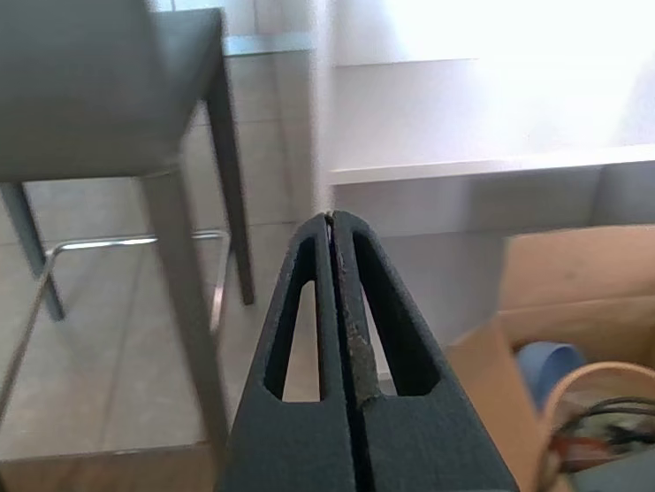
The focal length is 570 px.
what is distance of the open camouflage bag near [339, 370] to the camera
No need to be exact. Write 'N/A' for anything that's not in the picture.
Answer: N/A
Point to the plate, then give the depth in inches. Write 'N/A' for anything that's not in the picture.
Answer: N/A
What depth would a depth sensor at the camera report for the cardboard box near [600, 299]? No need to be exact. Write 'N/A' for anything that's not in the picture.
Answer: about 29 in
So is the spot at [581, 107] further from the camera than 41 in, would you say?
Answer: no
